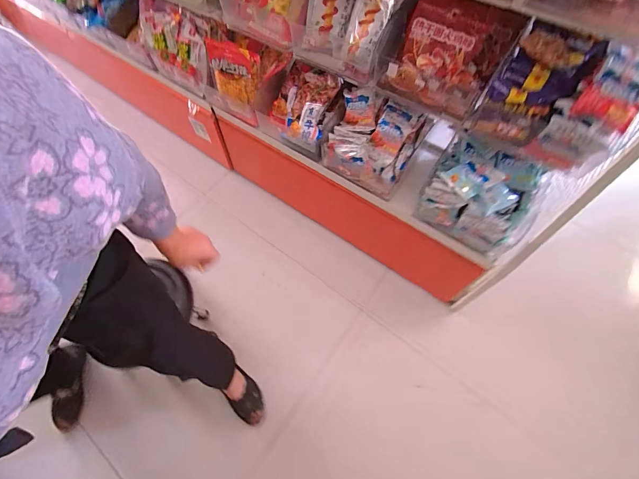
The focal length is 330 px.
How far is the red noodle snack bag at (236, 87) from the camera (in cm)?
103.6
